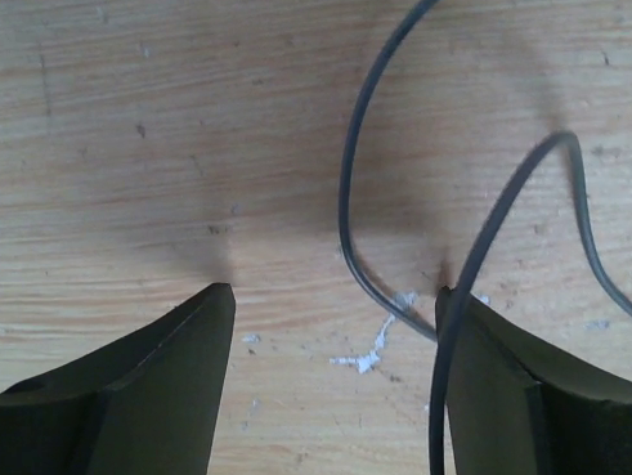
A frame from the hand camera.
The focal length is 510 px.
The camera depth at pixel column 362, row 40 is 4.5 inches.
The camera depth at pixel column 395, row 439 is 7.7 inches.
The camera depth at pixel column 344, row 404 is 7.4 inches.
The camera depth at pixel column 380, row 133 is 5.0 inches.
